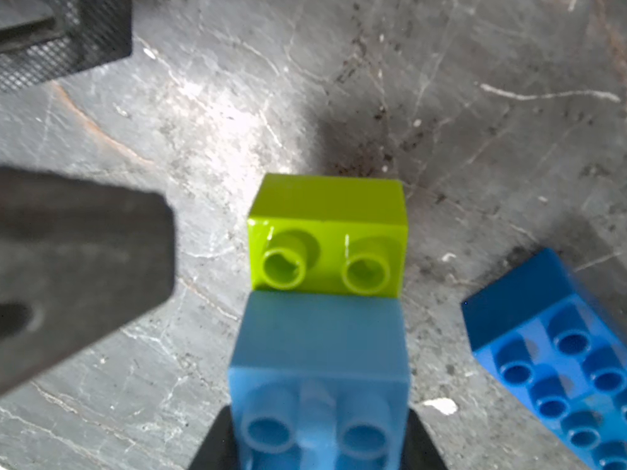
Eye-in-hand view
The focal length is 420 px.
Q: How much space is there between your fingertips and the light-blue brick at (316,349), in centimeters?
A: 2.8 centimeters
